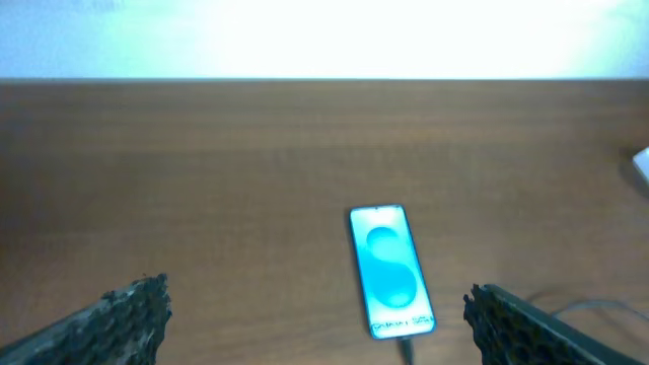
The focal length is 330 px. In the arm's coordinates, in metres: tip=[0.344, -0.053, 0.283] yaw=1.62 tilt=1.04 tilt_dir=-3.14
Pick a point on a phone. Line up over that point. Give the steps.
Phone: pixel (395, 293)
Going straight down, the gripper lands: below the image
Gap right in the image: about 0.107 m
Gap up in the image: about 0.080 m
Image right, in the arm's axes = (cos(yaw), sin(yaw)) = (cos(1.62), sin(1.62)) = (-0.049, 0.999)
Image up, in the arm's axes = (-sin(yaw), cos(yaw)) = (-0.999, -0.049)
Move = gap right * image right + gap up * image up = 0.107 * (-0.049, 0.999) + 0.080 * (-0.999, -0.049) = (-0.085, 0.103) m
Target = tip + move = (0.344, -0.053) + (-0.085, 0.103) = (0.259, 0.050) m
Length of the move = sqrt((-0.085)^2 + 0.103^2) = 0.134 m
Lined up to begin with (within 0.02 m)? 0.134 >= 0.02, so no
